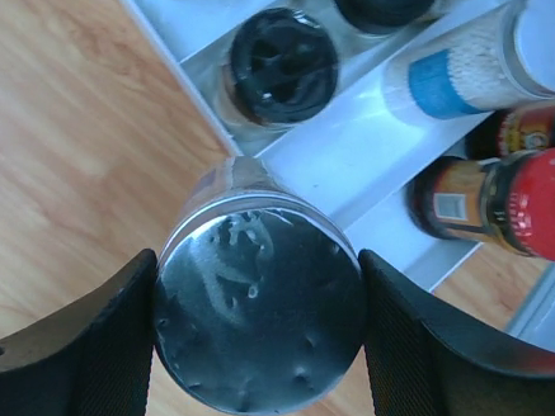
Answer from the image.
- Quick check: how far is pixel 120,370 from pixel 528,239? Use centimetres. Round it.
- roughly 25 centimetres
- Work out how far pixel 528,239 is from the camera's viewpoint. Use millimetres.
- 278 millimetres.
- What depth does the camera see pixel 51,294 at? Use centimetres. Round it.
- I'd say 34 centimetres.
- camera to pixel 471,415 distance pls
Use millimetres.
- That's 64 millimetres.
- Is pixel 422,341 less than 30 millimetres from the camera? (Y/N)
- N
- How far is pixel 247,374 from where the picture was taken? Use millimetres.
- 120 millimetres or so.
